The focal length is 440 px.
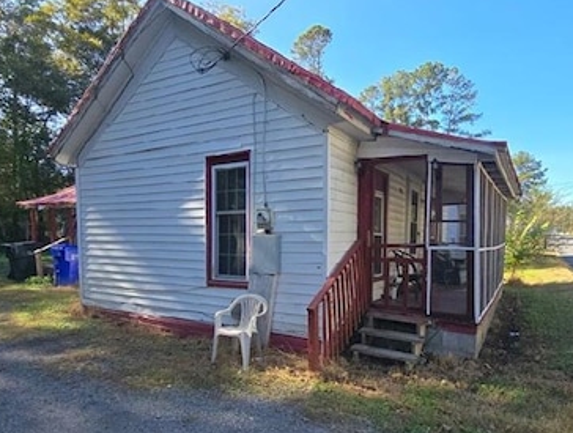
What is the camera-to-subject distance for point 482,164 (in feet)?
19.6

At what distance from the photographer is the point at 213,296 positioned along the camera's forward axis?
6.53 metres

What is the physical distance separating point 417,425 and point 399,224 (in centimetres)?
550

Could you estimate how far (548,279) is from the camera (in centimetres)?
1337

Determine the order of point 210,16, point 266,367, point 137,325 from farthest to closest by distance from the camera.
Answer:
point 137,325 → point 210,16 → point 266,367

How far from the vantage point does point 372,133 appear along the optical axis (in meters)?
5.94

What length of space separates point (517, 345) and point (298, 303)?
11.0 feet

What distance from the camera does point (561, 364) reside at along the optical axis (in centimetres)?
494

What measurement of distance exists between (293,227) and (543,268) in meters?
15.6

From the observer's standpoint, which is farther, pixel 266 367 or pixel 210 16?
pixel 210 16

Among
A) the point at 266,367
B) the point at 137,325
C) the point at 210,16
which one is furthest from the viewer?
the point at 137,325

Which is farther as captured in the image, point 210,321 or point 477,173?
point 210,321

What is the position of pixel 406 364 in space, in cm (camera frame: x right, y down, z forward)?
(145, 179, 495)

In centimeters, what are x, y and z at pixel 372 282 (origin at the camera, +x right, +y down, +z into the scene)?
(128, 99, 626)

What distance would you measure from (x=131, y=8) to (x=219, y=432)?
1139 inches

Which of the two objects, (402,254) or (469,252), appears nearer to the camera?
(469,252)

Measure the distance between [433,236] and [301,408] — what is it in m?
3.30

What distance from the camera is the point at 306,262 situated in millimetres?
5577

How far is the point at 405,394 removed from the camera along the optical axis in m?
4.14

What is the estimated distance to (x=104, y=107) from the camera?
8.25 meters

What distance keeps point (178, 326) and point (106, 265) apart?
2.17 metres

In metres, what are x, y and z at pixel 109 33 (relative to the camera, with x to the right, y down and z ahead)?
(-9.77, -10.04, 27.16)

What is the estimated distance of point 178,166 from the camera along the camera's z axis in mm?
7084
